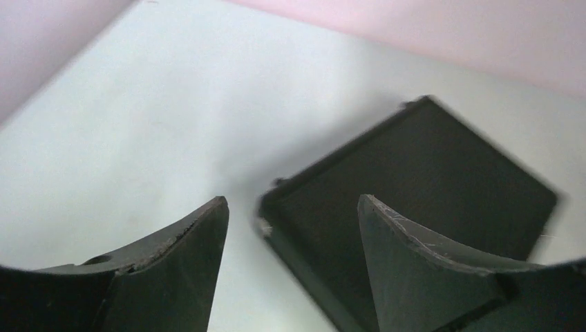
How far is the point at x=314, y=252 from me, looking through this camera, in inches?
Roughly 9.4 inches from the viewpoint.
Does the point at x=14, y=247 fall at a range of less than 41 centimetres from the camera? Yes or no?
Yes.
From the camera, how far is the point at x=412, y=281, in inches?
3.1 inches.
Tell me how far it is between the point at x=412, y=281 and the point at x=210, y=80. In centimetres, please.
They're about 40.0 centimetres apart.
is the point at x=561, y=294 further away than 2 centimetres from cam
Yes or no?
Yes.
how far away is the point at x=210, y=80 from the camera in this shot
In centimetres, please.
Somewhere near 41.7 centimetres.
